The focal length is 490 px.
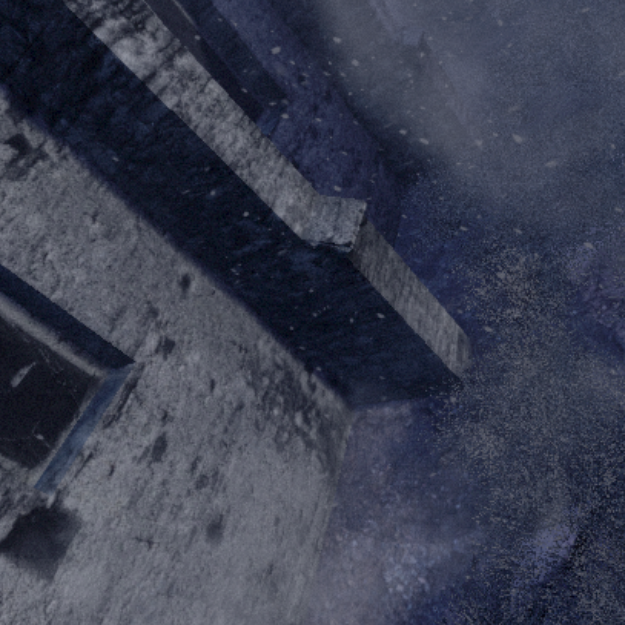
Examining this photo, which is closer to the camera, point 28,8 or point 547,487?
point 28,8

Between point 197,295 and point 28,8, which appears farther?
point 197,295

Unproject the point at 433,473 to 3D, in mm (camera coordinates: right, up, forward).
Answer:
(1127, -1481, 4811)

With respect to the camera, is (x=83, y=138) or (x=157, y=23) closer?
(x=157, y=23)

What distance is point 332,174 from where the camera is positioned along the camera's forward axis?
22.3 ft

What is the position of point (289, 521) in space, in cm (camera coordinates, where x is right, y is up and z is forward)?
(-23, -193, 484)

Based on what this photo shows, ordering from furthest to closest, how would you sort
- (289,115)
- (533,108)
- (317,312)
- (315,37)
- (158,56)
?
(533,108)
(315,37)
(289,115)
(317,312)
(158,56)

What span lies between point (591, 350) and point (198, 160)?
12.2 ft

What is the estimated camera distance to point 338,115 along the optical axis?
7315mm

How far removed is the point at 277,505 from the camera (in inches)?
188

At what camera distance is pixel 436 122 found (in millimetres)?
7401

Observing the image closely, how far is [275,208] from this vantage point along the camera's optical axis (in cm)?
393

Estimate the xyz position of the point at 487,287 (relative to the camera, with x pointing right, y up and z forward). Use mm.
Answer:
(1870, 290, 5324)

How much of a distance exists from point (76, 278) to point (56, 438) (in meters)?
1.21

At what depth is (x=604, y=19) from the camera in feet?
24.2

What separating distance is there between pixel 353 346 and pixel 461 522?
1.79 m

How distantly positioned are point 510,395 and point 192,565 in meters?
2.96

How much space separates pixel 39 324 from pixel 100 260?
68 centimetres

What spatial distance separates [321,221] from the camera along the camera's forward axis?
419cm

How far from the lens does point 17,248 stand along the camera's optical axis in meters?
3.44

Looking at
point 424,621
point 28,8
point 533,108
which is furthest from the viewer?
point 533,108

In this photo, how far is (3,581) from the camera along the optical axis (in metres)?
3.05

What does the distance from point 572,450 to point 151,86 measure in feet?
13.3
